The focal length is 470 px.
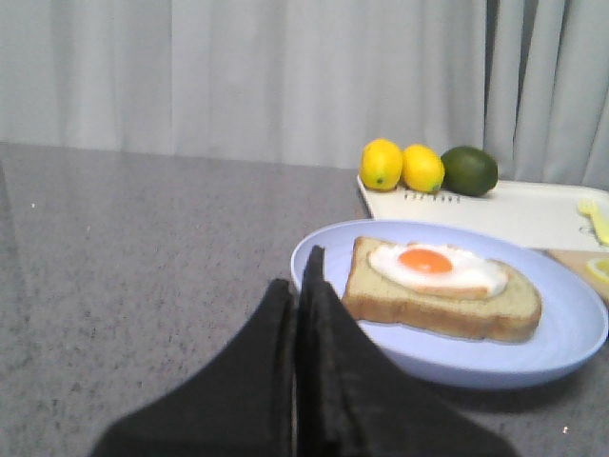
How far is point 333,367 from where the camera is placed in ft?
0.259

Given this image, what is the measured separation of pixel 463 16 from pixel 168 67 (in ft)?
1.519

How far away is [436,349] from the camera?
312mm

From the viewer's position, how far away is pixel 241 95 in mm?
758

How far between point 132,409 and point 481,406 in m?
0.193

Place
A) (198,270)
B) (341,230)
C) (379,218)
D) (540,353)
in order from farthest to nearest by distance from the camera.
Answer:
(379,218) > (341,230) > (198,270) > (540,353)

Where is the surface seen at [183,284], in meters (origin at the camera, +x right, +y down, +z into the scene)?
(-0.099, 0.062, 0.379)

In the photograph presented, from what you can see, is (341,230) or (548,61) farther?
(548,61)

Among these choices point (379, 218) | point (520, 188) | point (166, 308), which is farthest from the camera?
point (520, 188)

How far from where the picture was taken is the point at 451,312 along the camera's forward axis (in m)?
0.319

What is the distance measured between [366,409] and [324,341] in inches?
1.01

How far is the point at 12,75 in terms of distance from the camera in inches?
29.33

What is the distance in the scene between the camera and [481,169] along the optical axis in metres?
0.650

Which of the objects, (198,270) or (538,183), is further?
(538,183)

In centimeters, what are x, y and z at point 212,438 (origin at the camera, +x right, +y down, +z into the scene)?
(-1.1, 2.7, 5.5)

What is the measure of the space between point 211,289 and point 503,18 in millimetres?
621

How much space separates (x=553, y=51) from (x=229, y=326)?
69.3cm

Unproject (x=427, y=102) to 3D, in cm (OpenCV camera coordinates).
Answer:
(20.1, -17.2, 76.8)

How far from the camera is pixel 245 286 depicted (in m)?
0.383

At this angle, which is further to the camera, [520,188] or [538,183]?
[538,183]

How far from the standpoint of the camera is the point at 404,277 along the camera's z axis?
344 millimetres

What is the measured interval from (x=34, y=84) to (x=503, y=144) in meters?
0.769

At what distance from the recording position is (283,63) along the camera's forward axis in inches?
29.25
